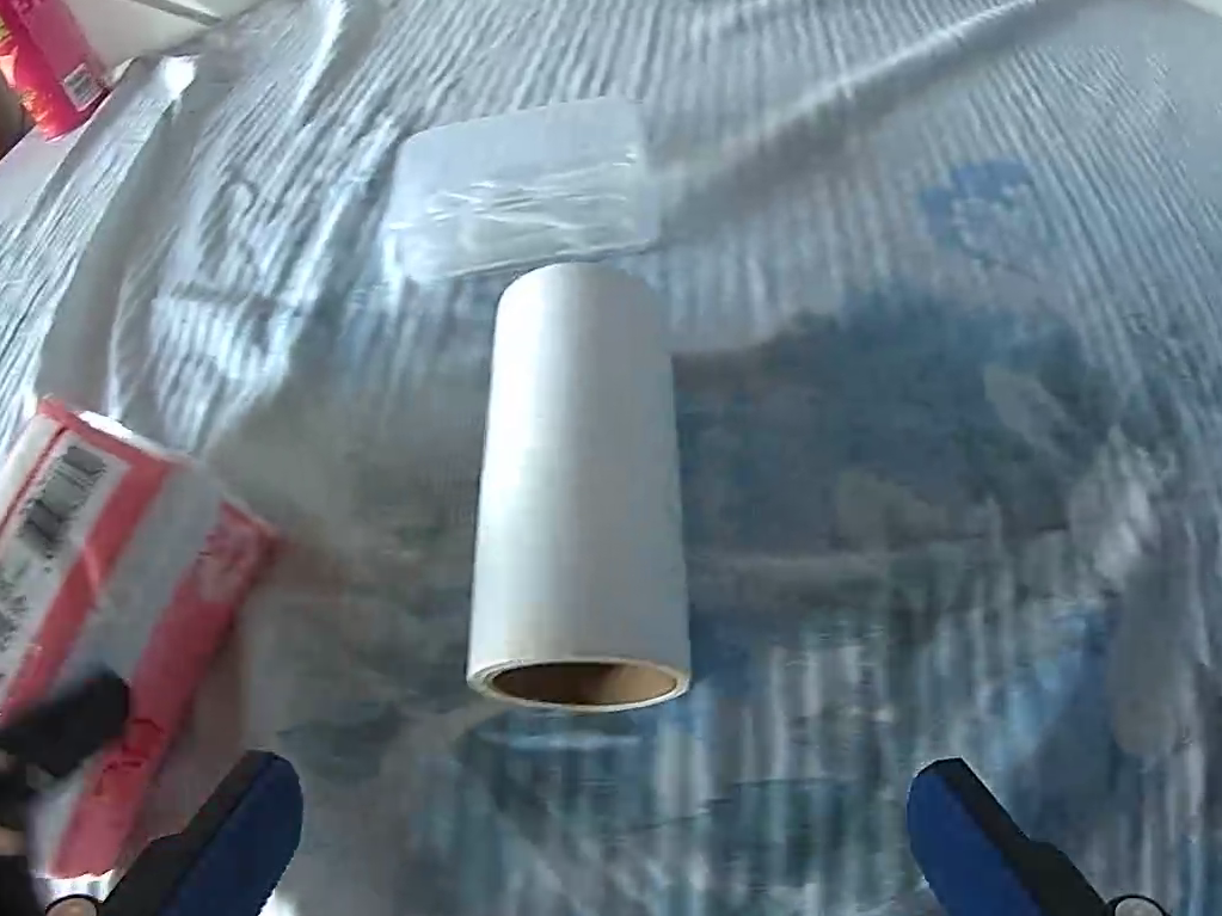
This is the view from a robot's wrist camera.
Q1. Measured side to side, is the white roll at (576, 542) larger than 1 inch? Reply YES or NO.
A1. YES.

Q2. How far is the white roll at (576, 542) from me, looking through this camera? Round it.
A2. 0.14 meters.

